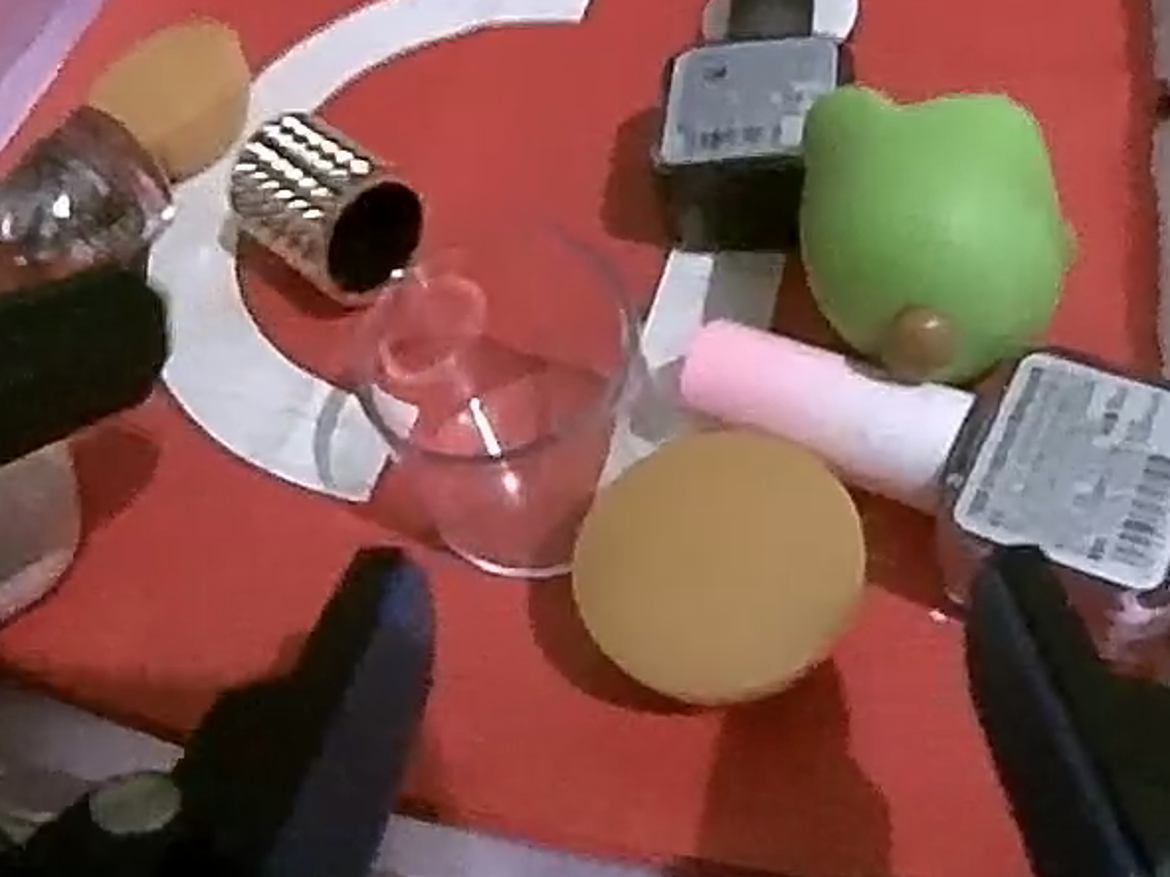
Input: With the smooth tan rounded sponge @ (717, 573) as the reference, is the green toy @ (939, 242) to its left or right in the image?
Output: right
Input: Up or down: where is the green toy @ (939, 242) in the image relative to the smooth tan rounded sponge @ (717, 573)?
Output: up
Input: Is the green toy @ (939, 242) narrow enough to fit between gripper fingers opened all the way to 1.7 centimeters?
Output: no
